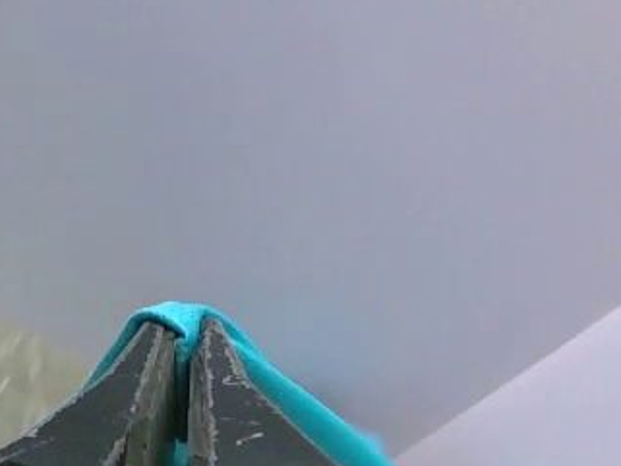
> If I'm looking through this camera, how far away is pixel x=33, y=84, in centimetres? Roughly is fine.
Pixel x=33, y=84 sits about 69 centimetres away.
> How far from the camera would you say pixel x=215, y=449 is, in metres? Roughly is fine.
Roughly 0.08 metres from the viewpoint.
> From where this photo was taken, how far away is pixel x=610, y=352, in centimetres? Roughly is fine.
The camera is 105 centimetres from pixel x=610, y=352.
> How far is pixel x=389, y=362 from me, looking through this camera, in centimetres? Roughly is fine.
The camera is 104 centimetres from pixel x=389, y=362.
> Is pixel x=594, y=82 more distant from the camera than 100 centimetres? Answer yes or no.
no
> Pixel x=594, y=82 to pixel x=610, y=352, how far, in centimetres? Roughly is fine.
They're about 40 centimetres apart.
